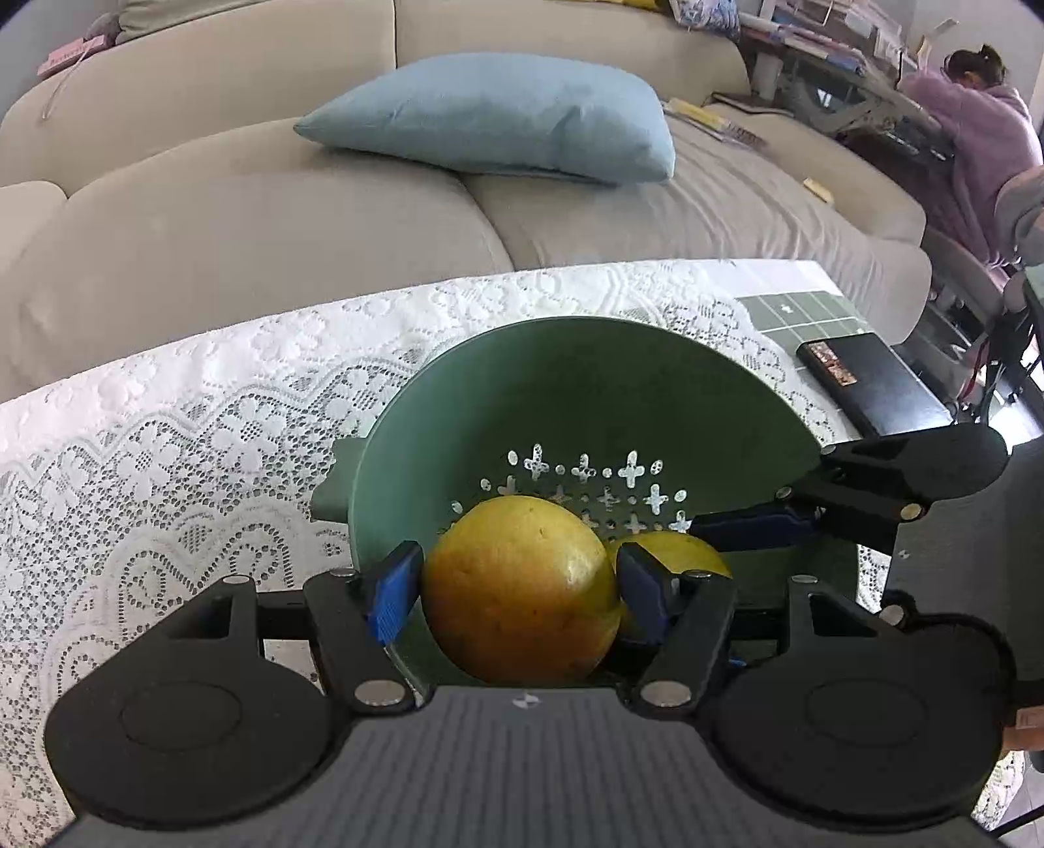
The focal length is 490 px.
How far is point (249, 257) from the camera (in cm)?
37.7
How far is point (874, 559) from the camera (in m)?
0.255
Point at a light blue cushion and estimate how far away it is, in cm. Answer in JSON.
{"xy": [476, 113], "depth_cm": 45.8}
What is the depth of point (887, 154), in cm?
98.8
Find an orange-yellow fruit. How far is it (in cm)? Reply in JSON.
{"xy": [520, 599], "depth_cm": 12.2}
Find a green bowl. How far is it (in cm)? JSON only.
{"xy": [571, 410], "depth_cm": 25.6}
